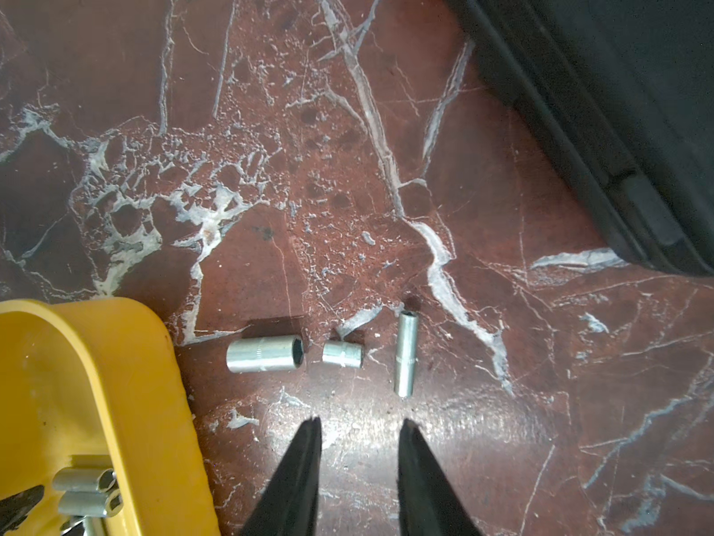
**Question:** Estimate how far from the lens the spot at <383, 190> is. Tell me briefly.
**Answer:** 18.3 centimeters from the camera.

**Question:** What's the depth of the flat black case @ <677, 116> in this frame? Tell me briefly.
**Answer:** Around 10.0 centimeters.

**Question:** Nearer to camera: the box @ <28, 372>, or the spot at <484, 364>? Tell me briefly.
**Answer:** The spot at <484, 364> is nearer the lens.

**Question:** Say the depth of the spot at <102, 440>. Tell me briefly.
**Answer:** It's about 24.2 centimeters away.

